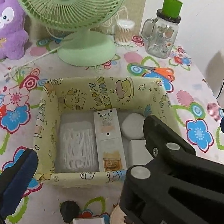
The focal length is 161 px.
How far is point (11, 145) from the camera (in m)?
0.279
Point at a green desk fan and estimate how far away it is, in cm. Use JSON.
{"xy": [77, 10], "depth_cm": 25.5}
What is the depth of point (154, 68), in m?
0.425
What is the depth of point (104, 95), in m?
0.279
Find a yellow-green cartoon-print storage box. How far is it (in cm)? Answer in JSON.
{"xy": [69, 180], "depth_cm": 16.2}
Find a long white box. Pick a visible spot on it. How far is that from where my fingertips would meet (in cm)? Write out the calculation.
Where the fingertips would meet: at (97, 147), depth: about 13.1 cm
Long white box: at (108, 140), depth: about 26.4 cm
Ahead = object depth - fingertip depth = 26.4 - 13.1 = 13.3 cm
Right of the fingertips: about 1.9 cm
Down from the fingertips: about 2.3 cm
Total distance = sqrt(ahead^2 + right^2 + down^2) = sqrt(13.3^2 + 1.9^2 + 2.3^2) = 13.6 cm
